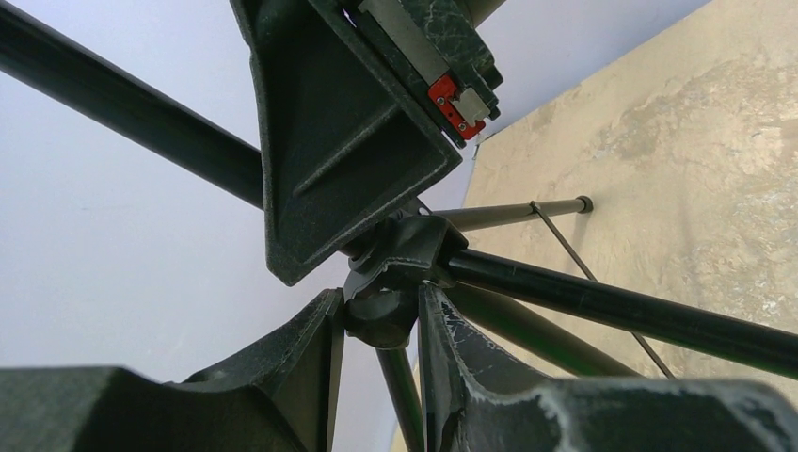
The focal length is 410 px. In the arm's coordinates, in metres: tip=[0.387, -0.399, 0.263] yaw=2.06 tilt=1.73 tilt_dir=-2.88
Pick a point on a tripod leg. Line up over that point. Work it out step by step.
Tripod leg: pixel (394, 363)
Spot straight below the gripper: (383, 298)
Offset right in the picture ≈ -0.019 m, after correcting for the viewing angle (in raw pixels, the point is right of the landing spot)
Offset up in the picture ≈ -0.007 m
Picture right, in the arm's axes = (cos(yaw), sin(yaw)) = (cos(2.06), sin(2.06)) = (-0.470, 0.883)
Picture up, in the arm's axes = (-sin(yaw), cos(yaw)) = (-0.883, -0.470)
Move = offset right × picture right + offset up × picture up = -0.019 × (-0.470, 0.883) + (-0.007) × (-0.883, -0.470) = (0.015, -0.013) m
New position = tip + move = (0.387, -0.399) + (0.015, -0.013) = (0.402, -0.412) m
Distance to move = √(0.015² + (-0.013)²) = 0.01985 m
Lined up to begin with (within 0.02 m)? 0.01985 < 0.02, so yes
